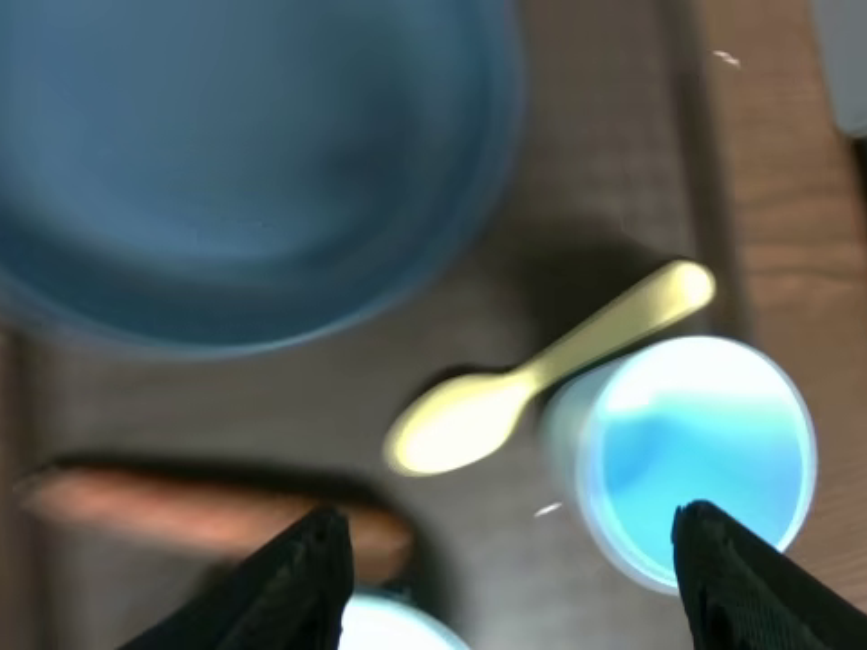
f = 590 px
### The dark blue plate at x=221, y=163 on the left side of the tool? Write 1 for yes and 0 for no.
1

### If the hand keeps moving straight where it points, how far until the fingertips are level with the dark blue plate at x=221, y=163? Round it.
17 cm along the approach axis.

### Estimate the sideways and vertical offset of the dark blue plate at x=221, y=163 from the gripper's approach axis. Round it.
Go 12 cm left and 3 cm up.

